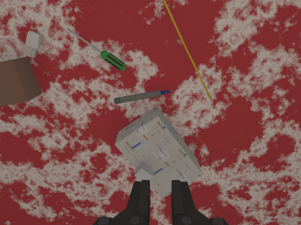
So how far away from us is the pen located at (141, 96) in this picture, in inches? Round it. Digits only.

14

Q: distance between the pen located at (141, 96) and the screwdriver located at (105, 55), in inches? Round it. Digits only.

3

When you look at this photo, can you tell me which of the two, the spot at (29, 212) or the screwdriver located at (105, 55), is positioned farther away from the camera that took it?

spot at (29, 212)

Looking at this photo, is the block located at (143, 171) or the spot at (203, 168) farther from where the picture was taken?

spot at (203, 168)

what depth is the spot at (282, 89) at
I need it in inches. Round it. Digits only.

14

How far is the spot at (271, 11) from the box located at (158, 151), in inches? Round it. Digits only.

11

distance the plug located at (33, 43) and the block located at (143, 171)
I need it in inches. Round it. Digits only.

10

